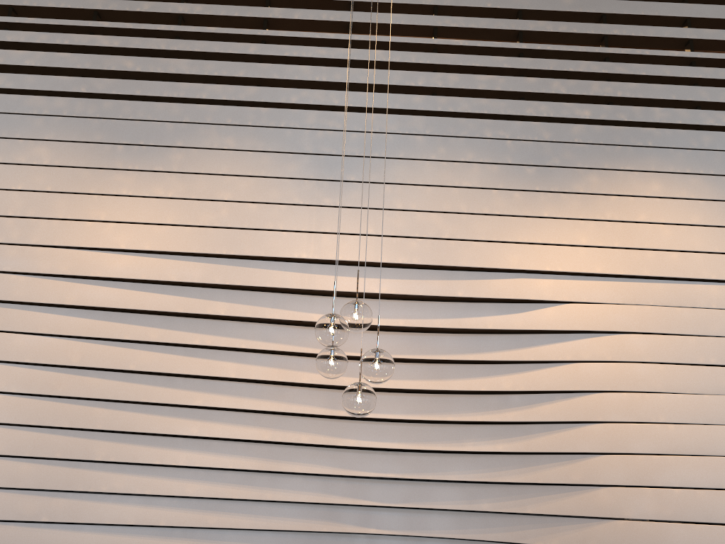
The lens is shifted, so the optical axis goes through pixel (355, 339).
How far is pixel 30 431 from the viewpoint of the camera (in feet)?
12.0

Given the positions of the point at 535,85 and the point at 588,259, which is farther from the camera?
the point at 535,85

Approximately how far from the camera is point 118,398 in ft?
12.3

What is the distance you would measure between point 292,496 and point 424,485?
86 cm

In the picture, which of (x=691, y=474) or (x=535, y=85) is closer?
(x=691, y=474)

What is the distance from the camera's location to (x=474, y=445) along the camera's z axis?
3.93 meters

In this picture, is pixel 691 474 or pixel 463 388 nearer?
pixel 691 474

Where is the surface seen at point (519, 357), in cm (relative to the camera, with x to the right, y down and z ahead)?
(101, 11, 382)

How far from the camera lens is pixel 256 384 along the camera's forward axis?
12.9 ft

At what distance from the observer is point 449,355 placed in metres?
3.89

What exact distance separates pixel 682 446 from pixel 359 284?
2.07m

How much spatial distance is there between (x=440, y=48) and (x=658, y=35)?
1523 millimetres

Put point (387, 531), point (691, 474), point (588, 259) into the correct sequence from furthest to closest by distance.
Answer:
point (387, 531) → point (588, 259) → point (691, 474)

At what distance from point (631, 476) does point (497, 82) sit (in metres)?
2.63

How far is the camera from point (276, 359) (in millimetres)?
3918

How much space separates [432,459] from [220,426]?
4.49 ft

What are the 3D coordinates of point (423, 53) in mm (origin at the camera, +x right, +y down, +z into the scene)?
(461, -1923, 4198)

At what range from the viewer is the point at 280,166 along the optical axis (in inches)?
156

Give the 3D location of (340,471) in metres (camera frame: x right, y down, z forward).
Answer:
(-0.09, 0.85, 4.04)

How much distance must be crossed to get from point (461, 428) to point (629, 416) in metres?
0.99

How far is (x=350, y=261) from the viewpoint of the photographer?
151 inches

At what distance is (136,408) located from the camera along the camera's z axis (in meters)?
3.79

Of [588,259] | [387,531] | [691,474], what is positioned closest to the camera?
[691,474]
